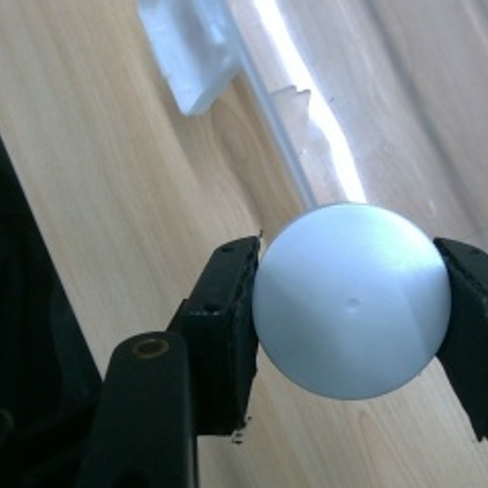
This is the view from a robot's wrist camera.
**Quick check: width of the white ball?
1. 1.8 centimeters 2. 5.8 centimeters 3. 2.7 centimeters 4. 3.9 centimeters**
4

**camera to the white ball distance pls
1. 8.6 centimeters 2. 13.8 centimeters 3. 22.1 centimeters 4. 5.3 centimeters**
1

